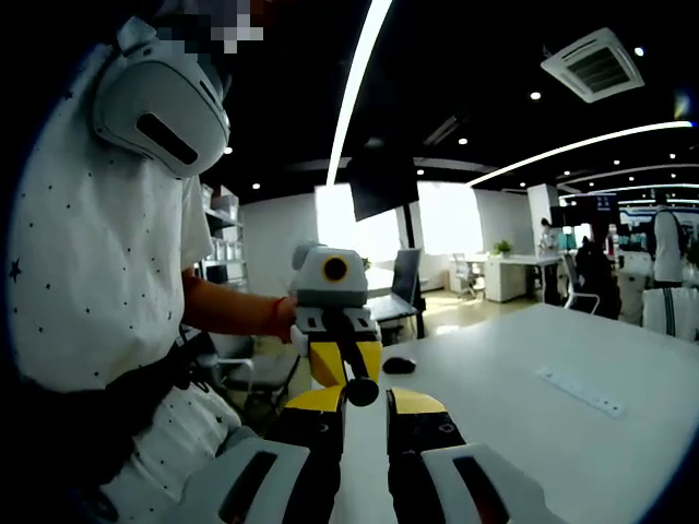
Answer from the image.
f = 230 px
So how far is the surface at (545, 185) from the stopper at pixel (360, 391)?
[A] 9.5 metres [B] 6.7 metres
B

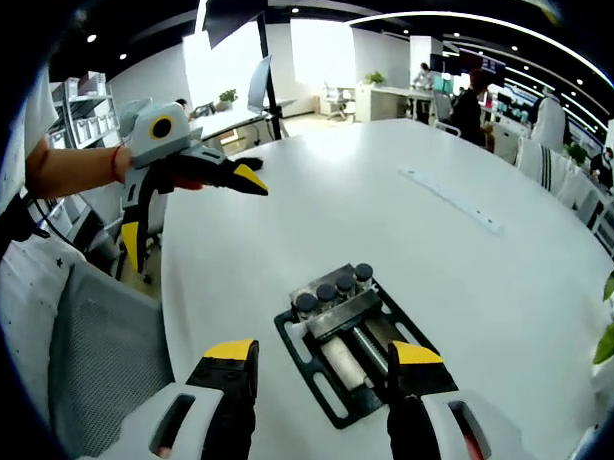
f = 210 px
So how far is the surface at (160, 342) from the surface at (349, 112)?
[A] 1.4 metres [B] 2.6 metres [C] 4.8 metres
C

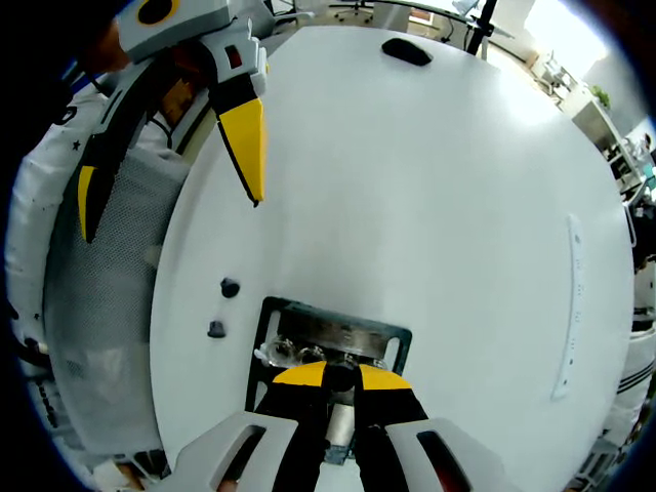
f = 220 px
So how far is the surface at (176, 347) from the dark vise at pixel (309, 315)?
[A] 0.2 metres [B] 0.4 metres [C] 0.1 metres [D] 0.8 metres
A

